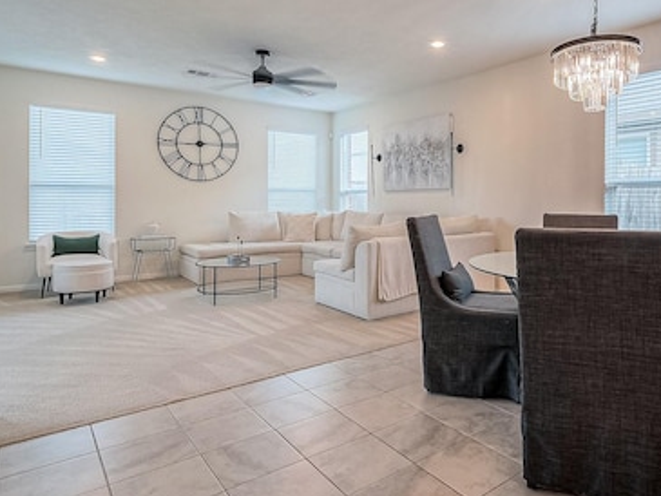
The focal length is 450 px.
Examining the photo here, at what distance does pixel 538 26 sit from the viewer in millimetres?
3528

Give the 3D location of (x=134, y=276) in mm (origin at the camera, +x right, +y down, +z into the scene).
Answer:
(-2483, 309, 6853)

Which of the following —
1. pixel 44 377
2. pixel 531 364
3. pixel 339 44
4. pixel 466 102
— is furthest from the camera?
pixel 466 102

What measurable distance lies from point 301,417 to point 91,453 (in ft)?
3.00

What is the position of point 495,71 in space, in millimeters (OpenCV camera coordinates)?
(1913, -2056, 4807)

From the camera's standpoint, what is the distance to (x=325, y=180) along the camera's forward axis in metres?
8.19

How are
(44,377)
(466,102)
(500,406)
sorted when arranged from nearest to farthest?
(500,406), (44,377), (466,102)

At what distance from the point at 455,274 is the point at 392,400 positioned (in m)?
0.81

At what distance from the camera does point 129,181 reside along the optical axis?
22.1 ft

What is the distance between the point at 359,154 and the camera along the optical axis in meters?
7.39

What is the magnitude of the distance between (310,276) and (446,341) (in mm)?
4158

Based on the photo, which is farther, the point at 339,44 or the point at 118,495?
the point at 339,44

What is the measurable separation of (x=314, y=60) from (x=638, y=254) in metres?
4.37

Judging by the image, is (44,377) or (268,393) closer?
(268,393)

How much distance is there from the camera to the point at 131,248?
683 centimetres

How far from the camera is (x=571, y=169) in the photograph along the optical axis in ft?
13.3

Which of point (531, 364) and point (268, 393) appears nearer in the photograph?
point (531, 364)

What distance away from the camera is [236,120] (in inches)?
285

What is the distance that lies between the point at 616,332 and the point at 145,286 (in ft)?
19.1

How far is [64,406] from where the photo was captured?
296cm

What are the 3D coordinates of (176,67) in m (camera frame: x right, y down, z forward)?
(-1.72, -2.13, 5.57)

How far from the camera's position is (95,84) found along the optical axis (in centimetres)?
641

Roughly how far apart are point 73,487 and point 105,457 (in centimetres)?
22
